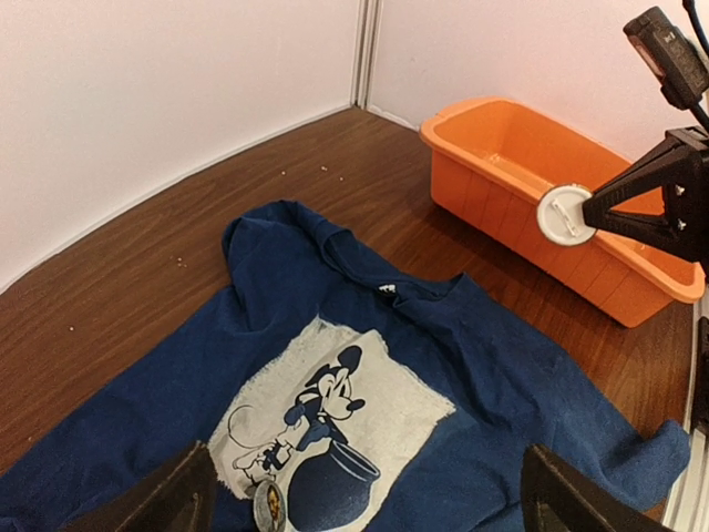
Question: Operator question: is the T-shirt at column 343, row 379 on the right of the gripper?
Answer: No.

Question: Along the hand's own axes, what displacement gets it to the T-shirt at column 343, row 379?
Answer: Left by 0.019 metres, then down by 0.109 metres, then forward by 0.169 metres.

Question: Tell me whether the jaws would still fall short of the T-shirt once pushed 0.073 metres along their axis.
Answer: Yes.

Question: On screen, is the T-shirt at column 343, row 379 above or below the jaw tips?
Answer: Above.

